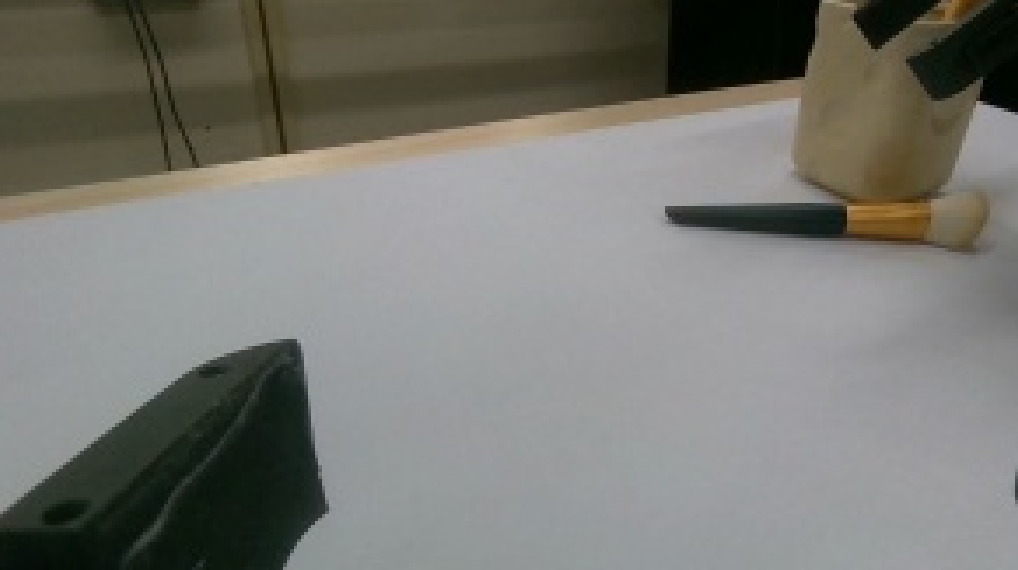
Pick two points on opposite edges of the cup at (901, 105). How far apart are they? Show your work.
Physical size: about 9.6 cm
Edges: (801, 87), (966, 118)
Size in pixels = sqrt((966 - 801)^2 + (118 - 87)^2) = 168 px
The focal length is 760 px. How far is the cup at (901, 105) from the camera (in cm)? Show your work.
Distance = focal length * physical size / size in pixels = 760 * 9.6 / 168 = 43.4 cm
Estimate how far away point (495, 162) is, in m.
0.49
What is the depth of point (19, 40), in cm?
117.2
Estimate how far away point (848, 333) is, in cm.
33.7
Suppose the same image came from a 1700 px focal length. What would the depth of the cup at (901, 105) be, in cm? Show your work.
Distance = focal length * physical size / size in pixels = 1700 * 9.6 / 168 = 97.1 cm
